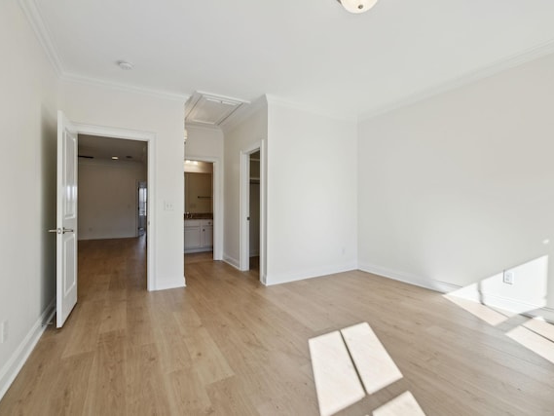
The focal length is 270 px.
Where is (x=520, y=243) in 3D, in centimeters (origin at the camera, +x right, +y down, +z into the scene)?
(258, 37, 273)

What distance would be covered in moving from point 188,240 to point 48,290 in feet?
12.3

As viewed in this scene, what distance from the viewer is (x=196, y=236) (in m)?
6.73

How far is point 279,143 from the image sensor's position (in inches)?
157

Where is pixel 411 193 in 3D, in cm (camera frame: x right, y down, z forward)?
(197, -21, 385)

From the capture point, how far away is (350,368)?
1927mm

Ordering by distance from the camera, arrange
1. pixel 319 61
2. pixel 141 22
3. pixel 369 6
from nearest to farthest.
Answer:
1. pixel 369 6
2. pixel 141 22
3. pixel 319 61

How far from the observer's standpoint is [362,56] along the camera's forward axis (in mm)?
2767

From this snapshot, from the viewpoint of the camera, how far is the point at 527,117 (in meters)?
2.67

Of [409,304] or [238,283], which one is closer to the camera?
[409,304]

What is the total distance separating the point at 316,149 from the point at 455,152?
1927 mm

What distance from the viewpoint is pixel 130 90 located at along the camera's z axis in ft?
11.8

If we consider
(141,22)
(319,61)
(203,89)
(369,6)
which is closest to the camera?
(369,6)

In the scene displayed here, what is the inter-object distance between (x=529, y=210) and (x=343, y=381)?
2600 mm

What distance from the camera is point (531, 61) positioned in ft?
8.62

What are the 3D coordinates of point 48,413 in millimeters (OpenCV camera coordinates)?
(-1268, 1144, 1579)

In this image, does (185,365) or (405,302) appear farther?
(405,302)

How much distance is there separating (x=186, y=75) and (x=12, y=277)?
99.6 inches

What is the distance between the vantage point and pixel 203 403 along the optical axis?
1627 mm

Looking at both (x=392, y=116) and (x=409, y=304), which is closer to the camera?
(x=409, y=304)

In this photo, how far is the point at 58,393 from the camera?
69.0 inches

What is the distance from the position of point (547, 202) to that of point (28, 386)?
4.50 meters

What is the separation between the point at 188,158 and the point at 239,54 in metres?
2.93
